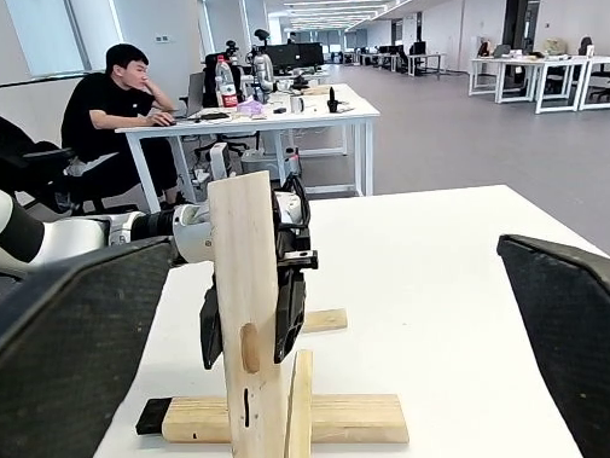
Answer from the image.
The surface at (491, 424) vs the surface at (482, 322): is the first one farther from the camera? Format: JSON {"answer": false}
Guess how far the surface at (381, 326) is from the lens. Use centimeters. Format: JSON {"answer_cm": 44.7}
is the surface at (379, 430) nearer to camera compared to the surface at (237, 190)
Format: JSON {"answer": false}
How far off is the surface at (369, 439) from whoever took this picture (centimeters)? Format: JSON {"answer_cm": 31.3}
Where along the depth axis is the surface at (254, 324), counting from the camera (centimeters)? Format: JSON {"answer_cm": 23.1}
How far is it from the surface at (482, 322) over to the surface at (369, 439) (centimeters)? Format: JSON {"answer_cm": 21.2}
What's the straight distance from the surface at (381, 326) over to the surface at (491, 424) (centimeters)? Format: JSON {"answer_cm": 15.6}
